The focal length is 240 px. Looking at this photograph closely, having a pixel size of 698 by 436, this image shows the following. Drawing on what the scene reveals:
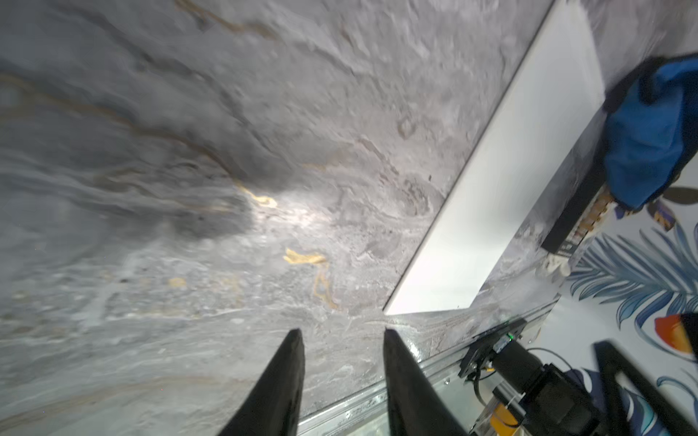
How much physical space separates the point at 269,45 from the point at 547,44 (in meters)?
0.193

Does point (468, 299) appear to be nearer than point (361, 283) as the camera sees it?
No

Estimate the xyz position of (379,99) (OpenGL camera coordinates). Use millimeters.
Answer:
(17, 52, -123)

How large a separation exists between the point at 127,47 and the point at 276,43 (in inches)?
1.83

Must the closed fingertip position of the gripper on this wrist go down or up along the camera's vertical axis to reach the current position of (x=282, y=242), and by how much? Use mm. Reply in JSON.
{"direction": "up", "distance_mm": 33}

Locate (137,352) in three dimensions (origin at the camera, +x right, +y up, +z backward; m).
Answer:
(-0.099, -0.065, -0.116)

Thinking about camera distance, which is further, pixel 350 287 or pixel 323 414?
pixel 323 414

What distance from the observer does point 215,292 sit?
124 millimetres

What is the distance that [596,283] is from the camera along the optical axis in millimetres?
577

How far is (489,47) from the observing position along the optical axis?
14.5cm

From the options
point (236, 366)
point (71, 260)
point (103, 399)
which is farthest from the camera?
point (236, 366)

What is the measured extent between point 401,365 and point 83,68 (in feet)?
0.417

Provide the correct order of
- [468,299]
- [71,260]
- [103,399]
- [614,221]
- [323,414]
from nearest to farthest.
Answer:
[71,260], [103,399], [323,414], [468,299], [614,221]

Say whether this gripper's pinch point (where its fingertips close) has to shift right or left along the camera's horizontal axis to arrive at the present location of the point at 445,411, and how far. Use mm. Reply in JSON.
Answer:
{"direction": "right", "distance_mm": 24}

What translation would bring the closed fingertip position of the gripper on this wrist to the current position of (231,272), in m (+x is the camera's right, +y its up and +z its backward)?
(-0.057, 0.020, -0.029)

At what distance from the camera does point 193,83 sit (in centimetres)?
8.7

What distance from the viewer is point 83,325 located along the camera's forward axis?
3.95 inches

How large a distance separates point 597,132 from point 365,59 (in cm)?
32.9

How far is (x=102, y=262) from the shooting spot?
95 mm

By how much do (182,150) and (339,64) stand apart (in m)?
0.072

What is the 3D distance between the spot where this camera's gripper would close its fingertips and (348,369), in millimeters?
161

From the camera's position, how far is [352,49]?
4.19 inches

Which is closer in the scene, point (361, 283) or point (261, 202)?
point (261, 202)

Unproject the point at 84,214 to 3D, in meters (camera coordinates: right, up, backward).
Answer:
(-0.093, -0.002, -0.087)

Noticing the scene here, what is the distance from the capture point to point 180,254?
4.27 inches

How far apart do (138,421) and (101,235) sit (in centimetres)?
11.1

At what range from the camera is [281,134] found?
0.357 feet
